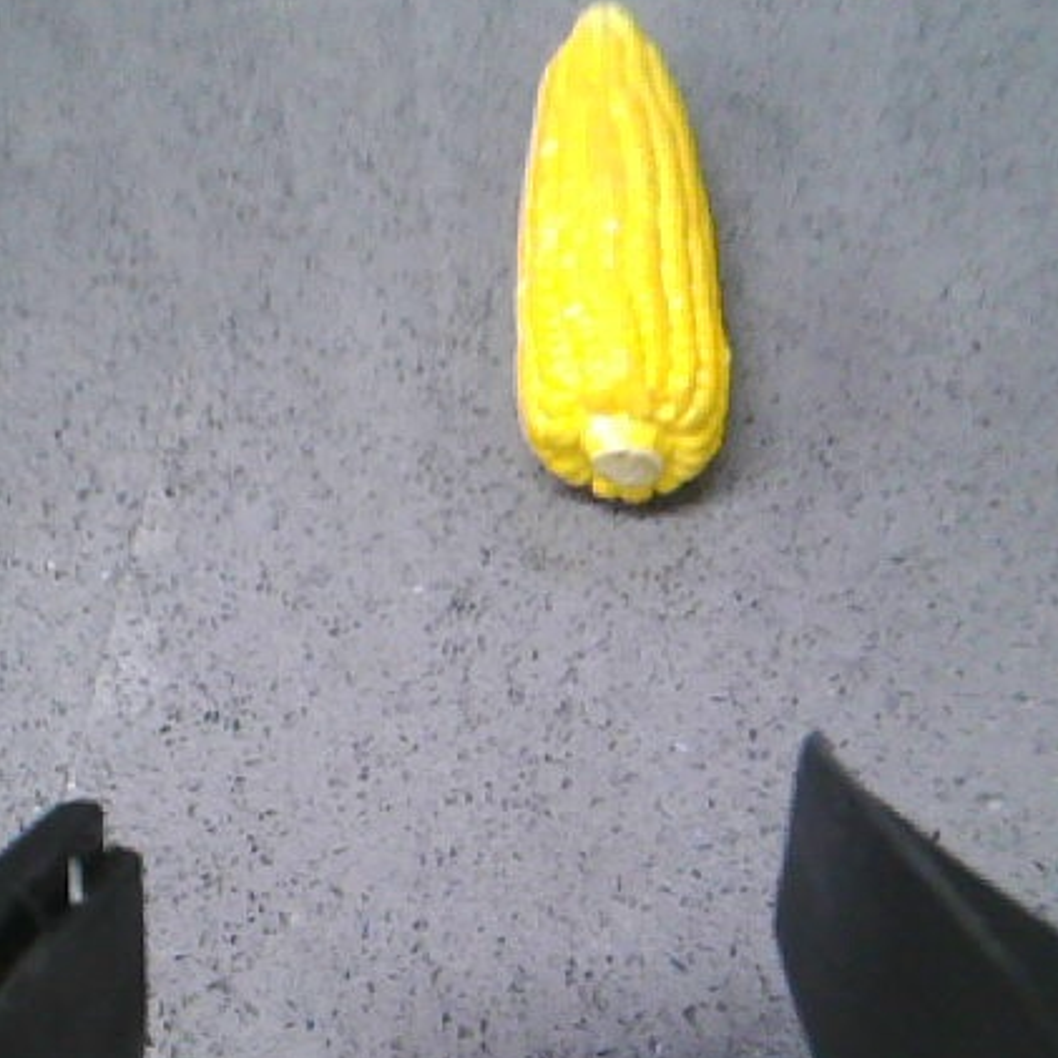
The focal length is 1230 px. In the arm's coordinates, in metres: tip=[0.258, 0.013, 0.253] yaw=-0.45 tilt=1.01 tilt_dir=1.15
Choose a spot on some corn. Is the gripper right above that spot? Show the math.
Corn: at (619, 295)
Where the gripper would land: below the picture
Gap right in the picture ≈ 0.037 m
Gap up in the picture ≈ 0.174 m
Picture right, in the arm's axes = (cos(yaw), sin(yaw)) = (cos(-0.45), sin(-0.45)) = (0.900, -0.435)
Picture up, in the arm's axes = (-sin(yaw), cos(yaw)) = (0.435, 0.900)
Move = gap right * picture right + gap up * picture up = 0.037 * (0.900, -0.435) + 0.174 * (0.435, 0.900) = (0.109, 0.141) m
Goal = tip + move = (0.258, 0.013) + (0.109, 0.141) = (0.367, 0.154) m
Distance to move = sqrt(0.109^2 + 0.141^2) = 0.178 m
Lined up (within 0.02 m)? 0.178 >= 0.02, so no
